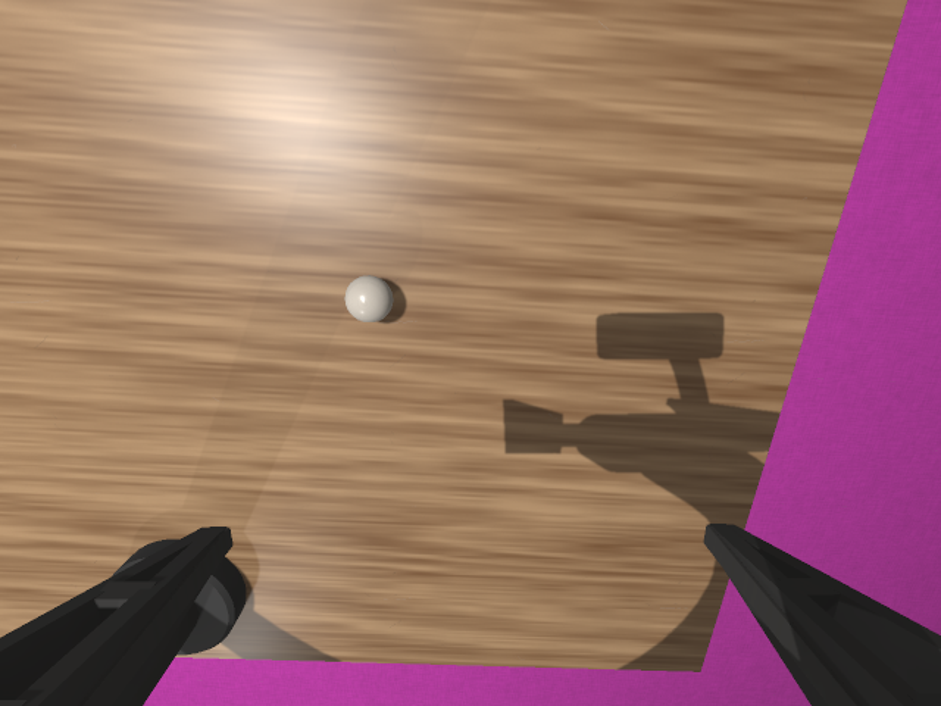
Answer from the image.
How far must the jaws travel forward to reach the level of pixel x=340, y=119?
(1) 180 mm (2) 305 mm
1
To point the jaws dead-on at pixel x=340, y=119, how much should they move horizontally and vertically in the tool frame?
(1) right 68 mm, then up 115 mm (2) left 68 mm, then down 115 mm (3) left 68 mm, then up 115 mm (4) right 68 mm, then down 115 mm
3
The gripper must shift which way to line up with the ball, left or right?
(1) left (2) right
1
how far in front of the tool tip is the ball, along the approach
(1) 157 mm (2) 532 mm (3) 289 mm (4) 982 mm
1
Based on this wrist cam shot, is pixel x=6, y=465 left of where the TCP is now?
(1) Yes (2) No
1
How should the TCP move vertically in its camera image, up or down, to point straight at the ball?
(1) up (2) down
1
